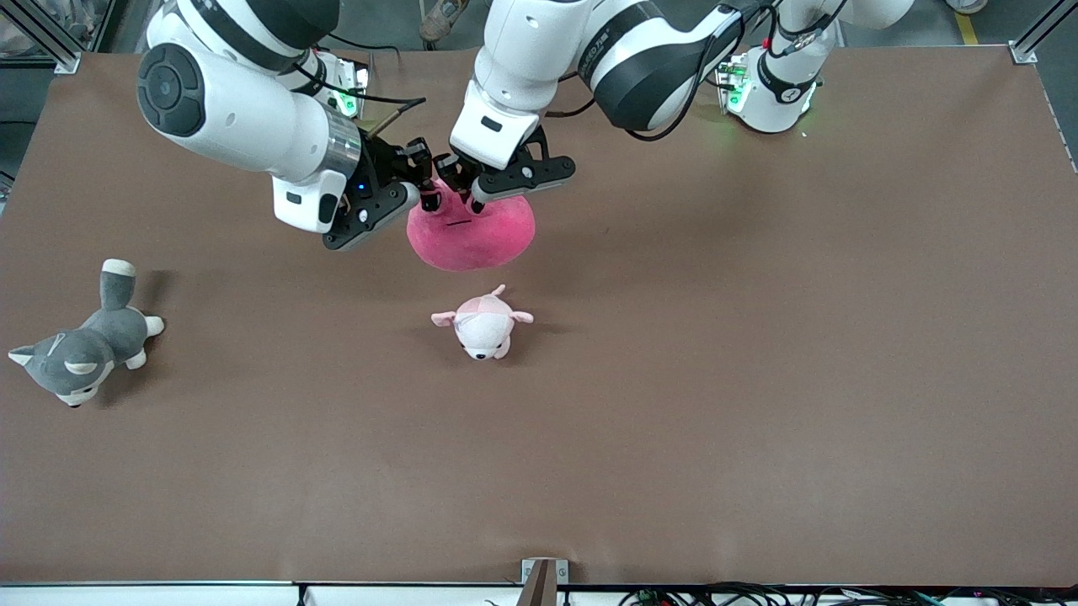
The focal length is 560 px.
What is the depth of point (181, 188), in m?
1.250
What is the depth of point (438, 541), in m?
0.988
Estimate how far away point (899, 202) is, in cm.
121.0
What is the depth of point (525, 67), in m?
0.502
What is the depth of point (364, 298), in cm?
115.2
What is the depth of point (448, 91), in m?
1.334
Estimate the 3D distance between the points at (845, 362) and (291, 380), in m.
1.088
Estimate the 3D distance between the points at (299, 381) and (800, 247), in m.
1.065
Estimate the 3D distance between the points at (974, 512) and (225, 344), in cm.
144.2
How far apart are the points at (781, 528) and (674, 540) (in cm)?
19.3
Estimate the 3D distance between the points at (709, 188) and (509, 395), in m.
0.635
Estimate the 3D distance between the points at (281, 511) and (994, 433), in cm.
131.7
